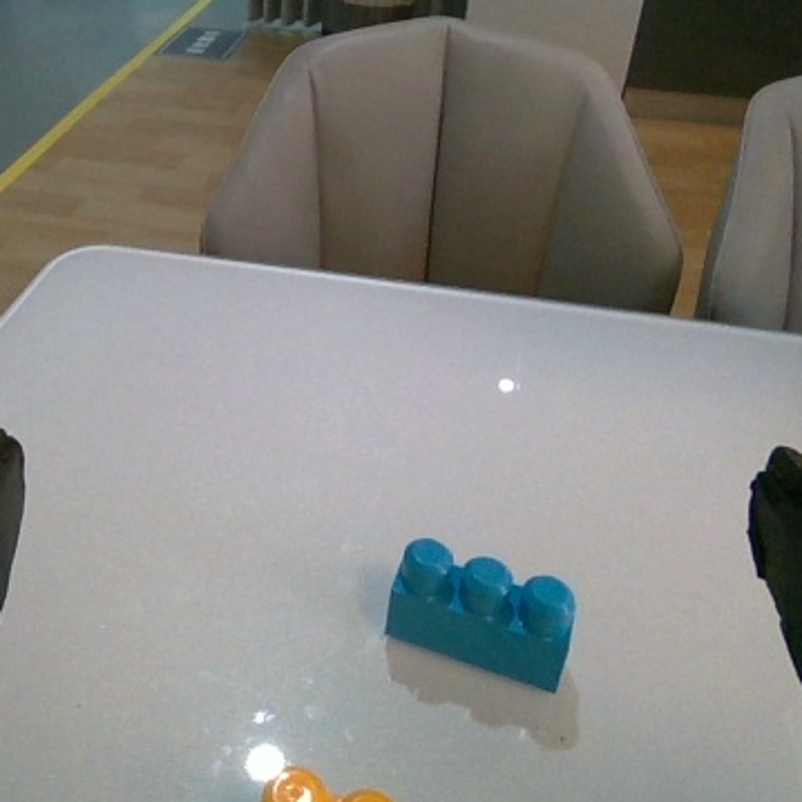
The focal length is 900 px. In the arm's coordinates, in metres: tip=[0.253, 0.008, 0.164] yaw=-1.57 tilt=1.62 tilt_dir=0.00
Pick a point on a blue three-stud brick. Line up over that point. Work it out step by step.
Blue three-stud brick: at (485, 615)
Going straight down, the gripper lands: below the picture
Gap right in the picture ≈ 0.094 m
Gap up in the picture ≈ 0.241 m
Picture right, in the arm's axes = (cos(yaw), sin(yaw)) = (cos(-1.57), sin(-1.57)) = (0.001, -1.000)
Picture up, in the arm's axes = (-sin(yaw), cos(yaw)) = (1.000, 0.001)
Move = gap right × picture right + gap up × picture up = 0.094 × (0.001, -1.000) + 0.241 × (1.000, 0.001) = (0.241, -0.094) m
Goal = tip + move = (0.253, 0.008) + (0.241, -0.094) = (0.494, -0.086) m
Distance to move = √(0.241² + (-0.094)²) = 0.259 m
Lined up to begin with (within 0.02 m)? 0.259 ≥ 0.02, so no
